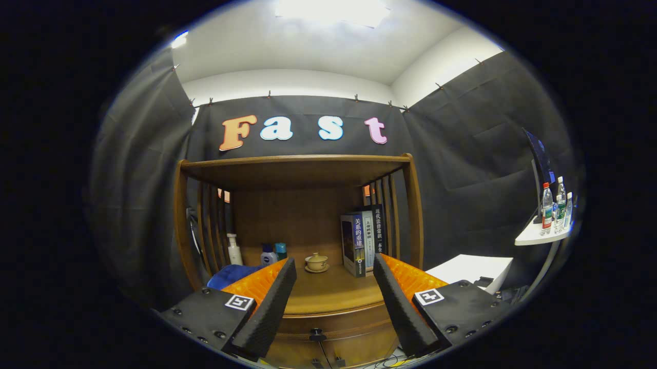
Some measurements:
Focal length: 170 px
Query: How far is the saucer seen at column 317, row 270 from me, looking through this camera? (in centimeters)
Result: Roughly 56.3 cm
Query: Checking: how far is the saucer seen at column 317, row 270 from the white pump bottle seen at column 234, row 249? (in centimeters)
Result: Roughly 31.9 cm
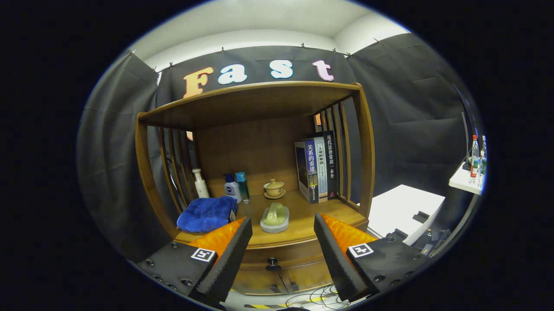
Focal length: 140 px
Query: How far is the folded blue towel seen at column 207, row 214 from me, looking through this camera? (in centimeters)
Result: Roughly 36.3 cm
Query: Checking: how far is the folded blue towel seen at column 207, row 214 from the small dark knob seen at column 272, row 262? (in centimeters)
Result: Roughly 25.0 cm
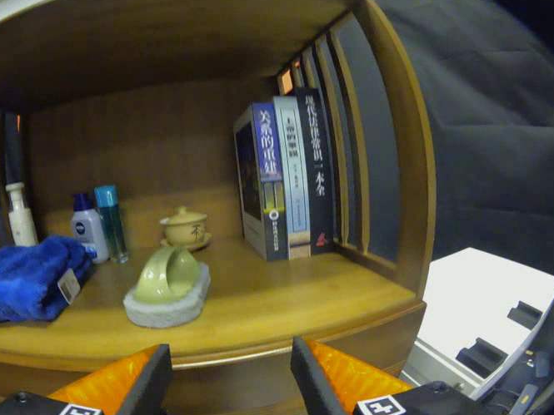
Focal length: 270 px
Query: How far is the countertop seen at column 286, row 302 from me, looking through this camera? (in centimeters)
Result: Roughly 25.9 cm
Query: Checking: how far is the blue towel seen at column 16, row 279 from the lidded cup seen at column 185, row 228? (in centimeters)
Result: Roughly 28.6 cm
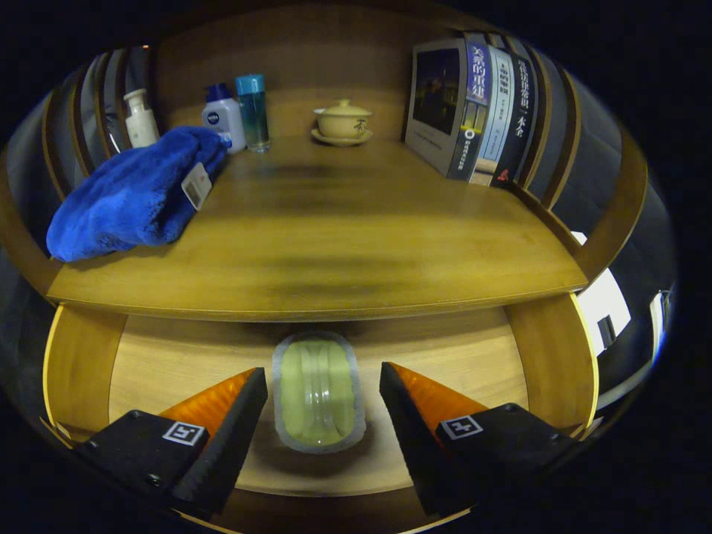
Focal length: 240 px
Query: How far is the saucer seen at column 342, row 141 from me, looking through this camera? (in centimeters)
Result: Roughly 30.1 cm
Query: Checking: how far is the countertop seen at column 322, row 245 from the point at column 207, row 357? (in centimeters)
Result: Roughly 18.7 cm
